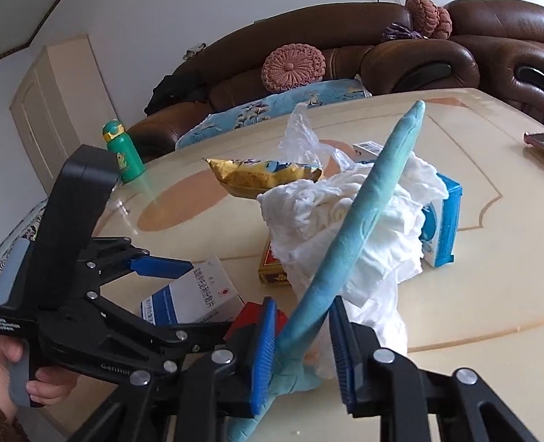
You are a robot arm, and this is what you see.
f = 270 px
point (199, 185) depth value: 46.9 centimeters
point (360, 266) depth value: 10.7 centimeters
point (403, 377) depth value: 5.9 centimeters
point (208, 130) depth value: 124.3 centimeters
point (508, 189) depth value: 19.7 centimeters
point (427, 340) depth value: 12.8 centimeters
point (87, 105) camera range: 200.9 centimeters
